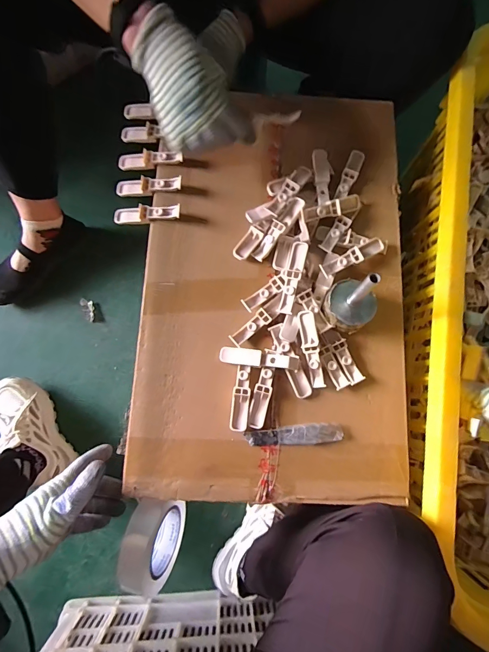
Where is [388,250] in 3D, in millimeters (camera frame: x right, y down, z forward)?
(201, -105, 486)

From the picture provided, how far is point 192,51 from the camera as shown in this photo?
39.0 centimetres

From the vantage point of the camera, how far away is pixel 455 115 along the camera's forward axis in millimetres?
481

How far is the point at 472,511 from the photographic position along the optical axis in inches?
19.63

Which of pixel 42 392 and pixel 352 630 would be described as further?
pixel 42 392

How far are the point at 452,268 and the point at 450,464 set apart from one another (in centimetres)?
22.7

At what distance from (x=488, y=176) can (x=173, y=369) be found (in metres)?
0.61

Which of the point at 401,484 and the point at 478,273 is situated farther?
the point at 478,273

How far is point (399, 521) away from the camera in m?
0.34

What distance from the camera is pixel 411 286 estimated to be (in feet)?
1.84

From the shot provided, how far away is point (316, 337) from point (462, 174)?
287 mm

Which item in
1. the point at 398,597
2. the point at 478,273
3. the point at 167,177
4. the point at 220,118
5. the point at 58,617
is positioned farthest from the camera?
the point at 58,617

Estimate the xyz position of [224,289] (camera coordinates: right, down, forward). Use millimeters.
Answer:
(-28, -50, 485)

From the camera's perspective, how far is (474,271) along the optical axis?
0.56m

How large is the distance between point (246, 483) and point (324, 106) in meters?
0.56

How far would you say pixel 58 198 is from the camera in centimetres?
71.7

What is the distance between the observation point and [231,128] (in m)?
0.43

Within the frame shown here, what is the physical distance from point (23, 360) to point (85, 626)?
0.52 meters

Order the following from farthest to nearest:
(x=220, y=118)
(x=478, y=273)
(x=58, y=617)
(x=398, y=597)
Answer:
1. (x=58, y=617)
2. (x=478, y=273)
3. (x=220, y=118)
4. (x=398, y=597)

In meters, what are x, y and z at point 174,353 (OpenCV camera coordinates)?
(-0.092, 0.037, 0.457)

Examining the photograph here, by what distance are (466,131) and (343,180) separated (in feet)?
0.55

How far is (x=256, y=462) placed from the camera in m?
0.43

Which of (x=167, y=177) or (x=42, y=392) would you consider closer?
(x=167, y=177)
